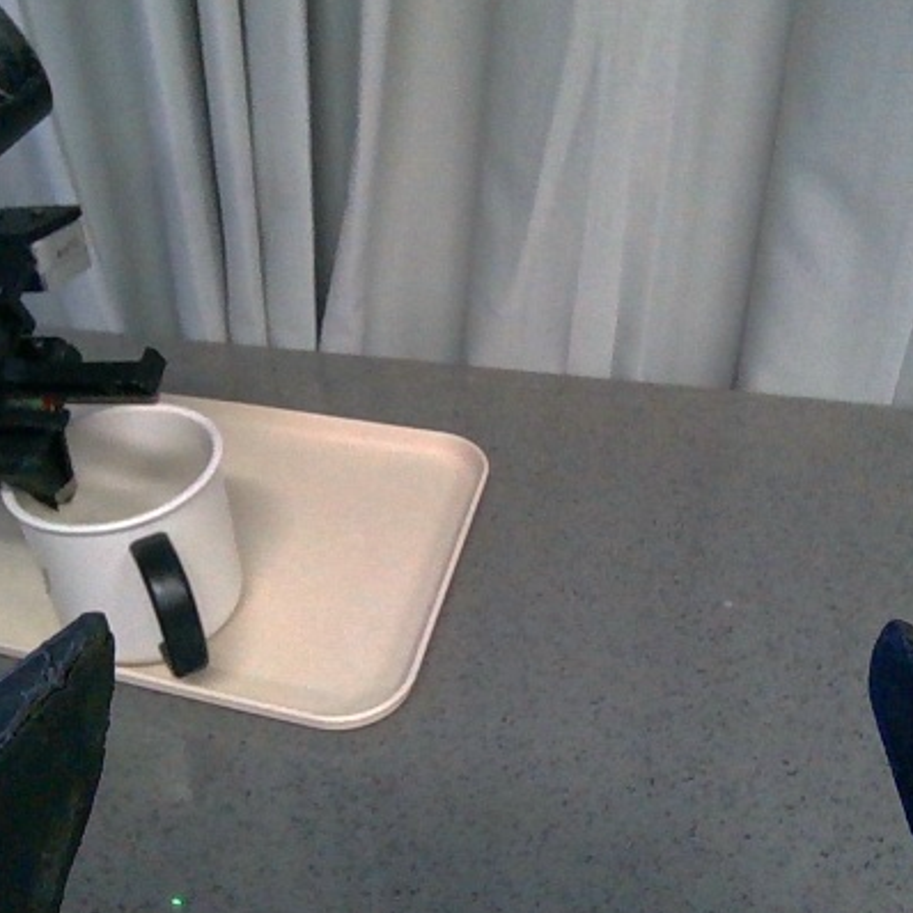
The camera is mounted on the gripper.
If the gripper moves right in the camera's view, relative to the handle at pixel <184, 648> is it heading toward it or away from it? Away from it.
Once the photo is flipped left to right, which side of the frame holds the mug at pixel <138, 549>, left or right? Right.
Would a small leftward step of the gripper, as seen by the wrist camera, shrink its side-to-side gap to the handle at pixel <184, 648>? Yes.
